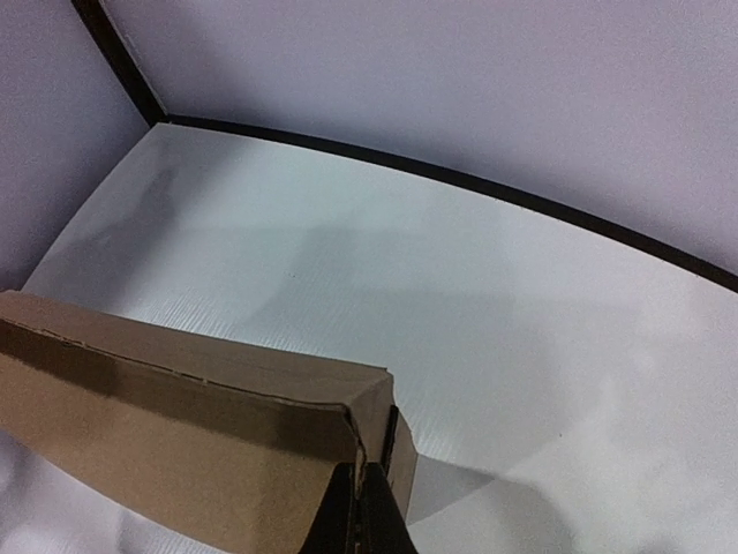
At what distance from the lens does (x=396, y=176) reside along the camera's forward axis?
408mm

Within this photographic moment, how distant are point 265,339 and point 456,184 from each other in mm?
255

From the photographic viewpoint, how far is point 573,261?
319 mm

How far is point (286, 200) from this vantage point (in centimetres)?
42.1

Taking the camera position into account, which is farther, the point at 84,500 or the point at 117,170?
the point at 117,170

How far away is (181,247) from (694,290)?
1.758 feet

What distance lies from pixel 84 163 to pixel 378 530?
0.716 meters

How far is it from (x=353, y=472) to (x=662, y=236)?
0.402 m

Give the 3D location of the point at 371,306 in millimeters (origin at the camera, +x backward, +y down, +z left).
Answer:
(-335, 24, -11)

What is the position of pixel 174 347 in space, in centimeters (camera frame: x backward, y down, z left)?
(-10.1, 2.0, 5.1)

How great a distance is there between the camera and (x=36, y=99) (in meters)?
0.423

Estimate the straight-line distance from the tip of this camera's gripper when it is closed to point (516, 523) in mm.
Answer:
212

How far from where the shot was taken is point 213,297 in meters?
0.371

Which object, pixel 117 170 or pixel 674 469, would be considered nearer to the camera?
pixel 674 469

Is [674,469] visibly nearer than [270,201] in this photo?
Yes

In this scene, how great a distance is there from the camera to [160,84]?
0.560 meters

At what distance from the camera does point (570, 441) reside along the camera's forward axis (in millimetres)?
247

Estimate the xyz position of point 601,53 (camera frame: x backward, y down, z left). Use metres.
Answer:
(-0.228, -0.170, -0.184)

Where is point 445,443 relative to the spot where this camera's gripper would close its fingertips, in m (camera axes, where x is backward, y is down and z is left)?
(-0.173, 0.069, -0.063)

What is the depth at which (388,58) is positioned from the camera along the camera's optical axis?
1.119 ft

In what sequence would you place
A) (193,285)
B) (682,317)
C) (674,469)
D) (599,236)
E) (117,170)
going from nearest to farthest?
(674,469), (682,317), (599,236), (193,285), (117,170)

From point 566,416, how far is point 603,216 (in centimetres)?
21.5

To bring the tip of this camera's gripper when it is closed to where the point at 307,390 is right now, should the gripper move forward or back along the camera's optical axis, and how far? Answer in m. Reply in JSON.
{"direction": "back", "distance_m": 0.018}

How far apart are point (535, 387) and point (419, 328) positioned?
0.105 meters

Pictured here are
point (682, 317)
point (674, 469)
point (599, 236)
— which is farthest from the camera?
point (599, 236)

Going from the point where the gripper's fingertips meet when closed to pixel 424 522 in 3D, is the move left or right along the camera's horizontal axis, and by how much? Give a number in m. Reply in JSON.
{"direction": "right", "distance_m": 0.046}

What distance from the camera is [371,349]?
316 mm
